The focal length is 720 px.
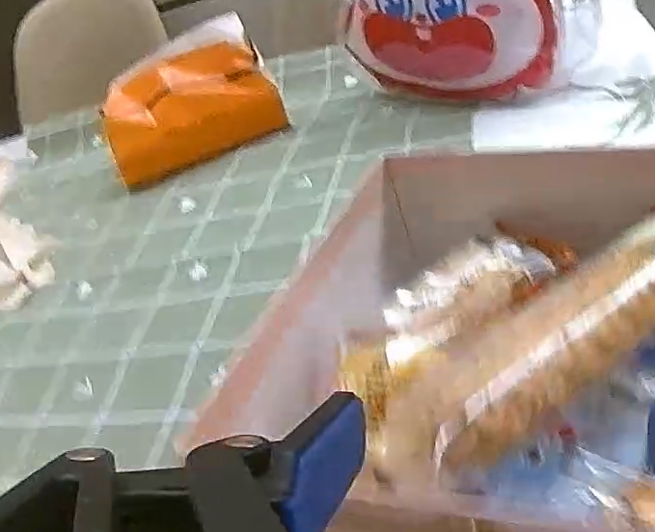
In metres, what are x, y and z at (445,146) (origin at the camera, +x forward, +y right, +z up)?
(0.491, 0.081, 0.084)

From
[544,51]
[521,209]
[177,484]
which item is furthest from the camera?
[544,51]

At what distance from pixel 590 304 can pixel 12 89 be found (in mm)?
1875

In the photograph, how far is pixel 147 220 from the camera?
1.824ft

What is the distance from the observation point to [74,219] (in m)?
0.611

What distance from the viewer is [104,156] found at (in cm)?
71.5

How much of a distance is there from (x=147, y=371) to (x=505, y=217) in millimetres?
216

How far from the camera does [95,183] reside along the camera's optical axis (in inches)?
26.00

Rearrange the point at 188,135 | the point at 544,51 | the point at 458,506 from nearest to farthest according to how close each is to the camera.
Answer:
the point at 458,506
the point at 544,51
the point at 188,135

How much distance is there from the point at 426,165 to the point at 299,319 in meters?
0.105

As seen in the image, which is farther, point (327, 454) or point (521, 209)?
point (521, 209)

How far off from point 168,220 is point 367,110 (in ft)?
0.611

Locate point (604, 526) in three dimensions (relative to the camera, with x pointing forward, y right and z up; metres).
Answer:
(0.161, 0.066, -0.066)

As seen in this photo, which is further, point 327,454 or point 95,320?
point 95,320

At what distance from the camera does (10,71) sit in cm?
174.5

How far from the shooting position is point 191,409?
359mm

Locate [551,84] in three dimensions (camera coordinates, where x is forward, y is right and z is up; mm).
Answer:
(502, 163, 136)

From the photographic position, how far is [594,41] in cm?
49.3

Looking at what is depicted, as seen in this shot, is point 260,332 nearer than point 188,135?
Yes

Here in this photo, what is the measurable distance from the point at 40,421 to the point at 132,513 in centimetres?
34.1

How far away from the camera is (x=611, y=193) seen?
0.992 ft

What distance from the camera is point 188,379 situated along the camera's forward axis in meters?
0.379

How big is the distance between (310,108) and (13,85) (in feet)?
4.744
